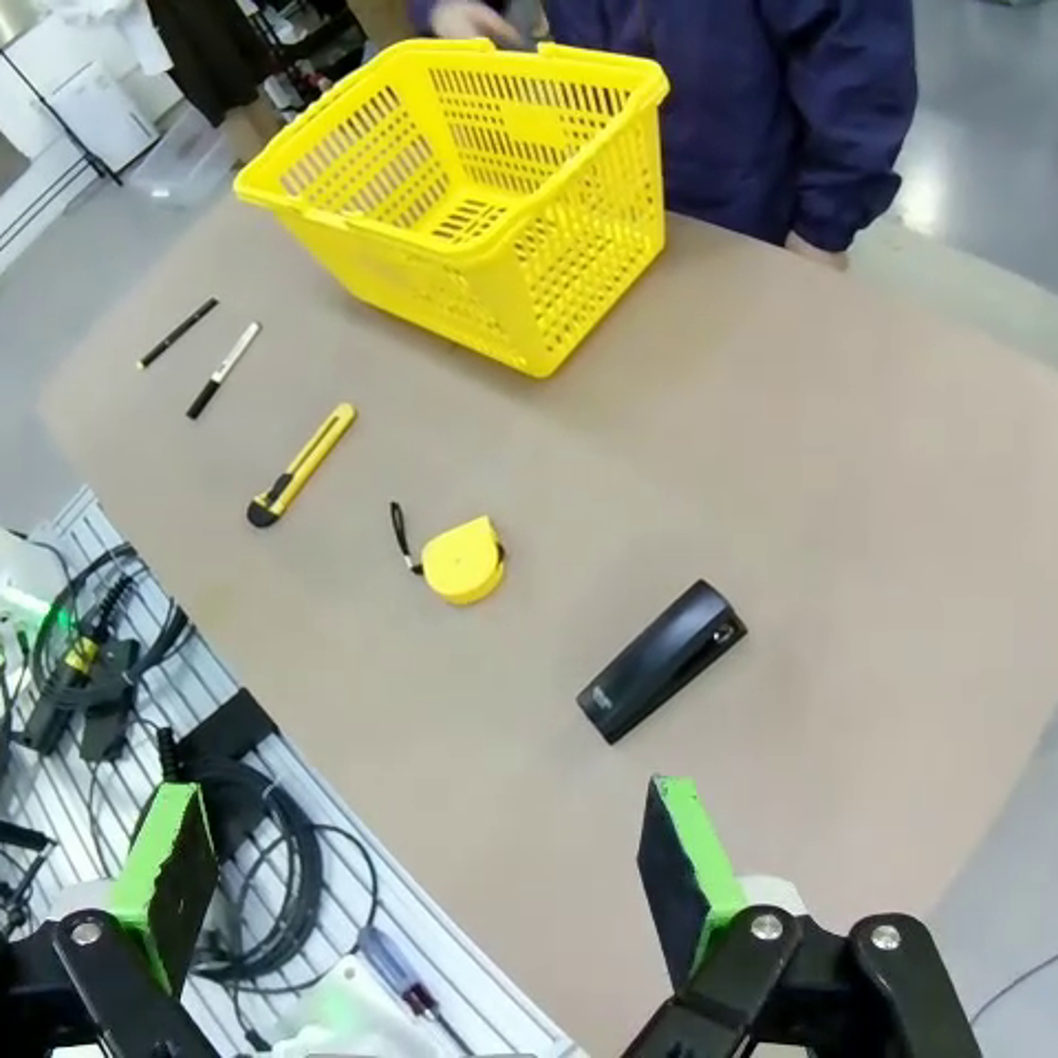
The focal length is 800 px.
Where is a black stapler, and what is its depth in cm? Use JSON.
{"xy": [702, 627], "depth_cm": 46.5}
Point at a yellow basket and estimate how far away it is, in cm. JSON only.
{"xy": [474, 186], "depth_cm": 83.0}
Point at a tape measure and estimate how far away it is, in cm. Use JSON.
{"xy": [461, 563], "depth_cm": 59.5}
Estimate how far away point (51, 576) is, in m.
1.027
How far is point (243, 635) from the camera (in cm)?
68.1
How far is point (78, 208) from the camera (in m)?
3.677
